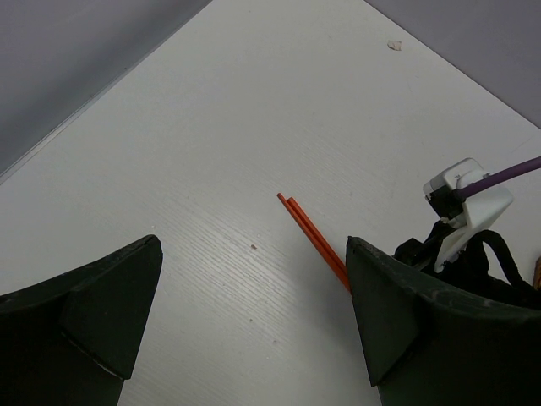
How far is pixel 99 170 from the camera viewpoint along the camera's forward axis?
1.199ft

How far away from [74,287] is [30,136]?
391 millimetres

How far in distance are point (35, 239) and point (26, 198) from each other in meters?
0.046

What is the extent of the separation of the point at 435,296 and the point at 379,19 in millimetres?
618

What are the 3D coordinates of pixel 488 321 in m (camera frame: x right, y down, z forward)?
(0.037, 0.019, 0.054)

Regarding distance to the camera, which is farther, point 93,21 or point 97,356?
point 93,21

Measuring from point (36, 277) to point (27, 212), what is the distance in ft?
0.223

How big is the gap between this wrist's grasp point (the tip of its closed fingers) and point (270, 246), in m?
0.238

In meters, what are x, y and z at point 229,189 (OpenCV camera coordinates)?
(-0.041, -0.019, 0.396)

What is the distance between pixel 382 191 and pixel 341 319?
182 mm

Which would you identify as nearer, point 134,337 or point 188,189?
point 134,337

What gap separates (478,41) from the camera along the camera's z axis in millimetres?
534

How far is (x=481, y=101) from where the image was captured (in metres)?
0.567

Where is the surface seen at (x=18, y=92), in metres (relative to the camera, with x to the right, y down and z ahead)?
(-0.263, -0.121, 0.350)

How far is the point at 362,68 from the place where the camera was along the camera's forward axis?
51.9cm

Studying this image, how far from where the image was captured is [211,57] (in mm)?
453

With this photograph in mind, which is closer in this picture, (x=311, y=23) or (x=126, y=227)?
(x=126, y=227)

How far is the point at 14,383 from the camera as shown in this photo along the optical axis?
2.65 inches

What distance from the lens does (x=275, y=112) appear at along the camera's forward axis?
0.449 m

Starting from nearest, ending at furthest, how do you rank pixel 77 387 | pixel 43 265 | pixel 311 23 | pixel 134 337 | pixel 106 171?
pixel 77 387 < pixel 134 337 < pixel 43 265 < pixel 106 171 < pixel 311 23

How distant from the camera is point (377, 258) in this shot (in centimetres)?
11.1

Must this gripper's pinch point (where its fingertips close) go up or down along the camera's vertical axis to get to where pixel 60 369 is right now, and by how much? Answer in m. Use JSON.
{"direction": "down", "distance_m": 0.022}

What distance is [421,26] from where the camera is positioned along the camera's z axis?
56.1 cm

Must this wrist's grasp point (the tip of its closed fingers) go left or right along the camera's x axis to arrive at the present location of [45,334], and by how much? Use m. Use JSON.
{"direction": "left", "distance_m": 0.043}

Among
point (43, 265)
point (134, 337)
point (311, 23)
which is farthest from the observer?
point (311, 23)

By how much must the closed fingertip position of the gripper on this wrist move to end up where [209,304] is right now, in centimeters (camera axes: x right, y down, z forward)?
(-5.2, 8.6, 19.9)

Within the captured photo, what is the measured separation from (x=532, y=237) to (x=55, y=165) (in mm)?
655
